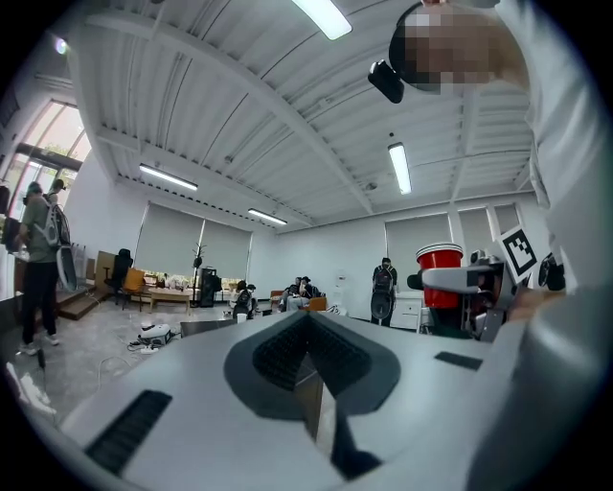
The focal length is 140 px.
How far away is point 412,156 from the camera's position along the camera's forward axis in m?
1.732

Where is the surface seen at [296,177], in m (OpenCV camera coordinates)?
(-0.178, -1.245, 2.621)

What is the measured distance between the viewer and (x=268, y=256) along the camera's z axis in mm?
5461

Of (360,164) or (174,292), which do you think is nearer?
(360,164)

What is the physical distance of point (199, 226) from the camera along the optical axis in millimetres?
3890

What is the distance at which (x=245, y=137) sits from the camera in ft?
5.547

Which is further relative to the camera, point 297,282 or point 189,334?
point 297,282

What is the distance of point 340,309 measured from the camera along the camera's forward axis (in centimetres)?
273.0

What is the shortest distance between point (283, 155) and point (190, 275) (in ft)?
13.586

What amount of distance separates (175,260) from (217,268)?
1.308m

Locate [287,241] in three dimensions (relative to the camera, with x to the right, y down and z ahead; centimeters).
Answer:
(-65.7, -6.1, 524.1)

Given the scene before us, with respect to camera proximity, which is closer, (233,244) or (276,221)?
(276,221)

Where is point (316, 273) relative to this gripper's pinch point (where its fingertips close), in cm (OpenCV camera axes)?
(31.8, 88.3, 417.5)

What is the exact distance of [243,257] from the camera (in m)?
4.934

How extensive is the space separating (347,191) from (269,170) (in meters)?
1.647

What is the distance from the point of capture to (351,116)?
133.4 centimetres

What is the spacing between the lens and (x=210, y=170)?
230.1 centimetres

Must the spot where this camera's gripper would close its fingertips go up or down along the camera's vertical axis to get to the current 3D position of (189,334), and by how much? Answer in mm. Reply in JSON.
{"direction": "down", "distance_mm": 460}

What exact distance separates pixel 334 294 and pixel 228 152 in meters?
3.751

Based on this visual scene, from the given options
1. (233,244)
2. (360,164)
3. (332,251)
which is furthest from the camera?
(233,244)

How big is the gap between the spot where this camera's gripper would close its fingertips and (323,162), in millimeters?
2488

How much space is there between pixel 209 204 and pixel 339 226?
4037mm

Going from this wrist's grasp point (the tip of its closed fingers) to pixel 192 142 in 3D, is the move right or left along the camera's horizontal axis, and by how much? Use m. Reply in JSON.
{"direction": "left", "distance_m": 1.765}

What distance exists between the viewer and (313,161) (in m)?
2.170

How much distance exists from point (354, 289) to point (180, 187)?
17.026 feet

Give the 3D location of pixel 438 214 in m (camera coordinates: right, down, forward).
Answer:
(3.192, -0.688, 2.724)

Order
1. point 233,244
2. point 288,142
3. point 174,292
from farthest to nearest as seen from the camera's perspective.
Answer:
point 233,244 → point 174,292 → point 288,142
